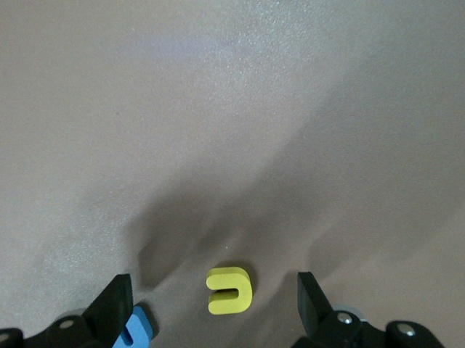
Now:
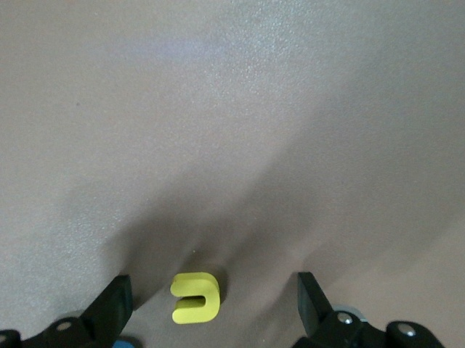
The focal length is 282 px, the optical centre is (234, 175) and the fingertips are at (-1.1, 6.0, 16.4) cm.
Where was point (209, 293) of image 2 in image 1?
[243, 286]
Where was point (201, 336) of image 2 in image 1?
[234, 326]
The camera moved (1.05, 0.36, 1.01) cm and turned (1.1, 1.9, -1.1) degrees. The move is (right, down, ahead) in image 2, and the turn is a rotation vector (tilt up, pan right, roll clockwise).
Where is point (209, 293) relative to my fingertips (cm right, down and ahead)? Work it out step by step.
Match in image 1: (243, 286)
Lens distortion: small
Without the rotation = (243, 286) rotated by (-1.1, -1.9, 1.1) degrees = (231, 292)
Shift in x = 231 - 209 = 22 px
Pixels from centre = 231 - 234 = -3 px
Depth = (focal length * move right - pixels from centre * move ahead) / shift = (282 * 1.05 - (-3) * 1.01) / 22 = (296.1 - (-3.03)) / 22 = 299.13 / 22 = 13.6 cm
Right of the camera = (x - centre x) * depth / focal length = (209 - 234) * 13.6 / 282 = -1.2 cm
Down from the camera = (y - centre y) * depth / focal length = (293 - 175) * 13.6 / 282 = 5.7 cm
From the fingertips = (right, down, depth) - fingertips = (-1.2, 5.7, 13.6) - (-1.1, 6.0, 16.4) = (-0.1, -0.3, -2.8) cm
Between the fingers? maybe
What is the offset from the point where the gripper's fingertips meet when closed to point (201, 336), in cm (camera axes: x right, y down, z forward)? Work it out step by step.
Match in image 1: (234, 326)
Lens distortion: small
Without the rotation = (234, 326) rotated by (-1.1, -1.9, 1.1) degrees = (222, 333)
Shift in x = 222 - 201 = 21 px
Pixels from centre = 222 - 234 = -12 px
Depth = (focal length * move right - pixels from centre * move ahead) / shift = (282 * 1.05 - (-12) * 1.01) / 21 = (296.1 - (-12.12)) / 21 = 308.22 / 21 = 14.7 cm
Right of the camera = (x - centre x) * depth / focal length = (201 - 234) * 14.7 / 282 = -1.7 cm
Down from the camera = (y - centre y) * depth / focal length = (336 - 175) * 14.7 / 282 = 8.4 cm
From the fingertips = (right, down, depth) - fingertips = (-1.7, 8.4, 14.7) - (-1.1, 6.0, 16.4) = (-0.6, 2.4, -1.7) cm
Between the fingers? no
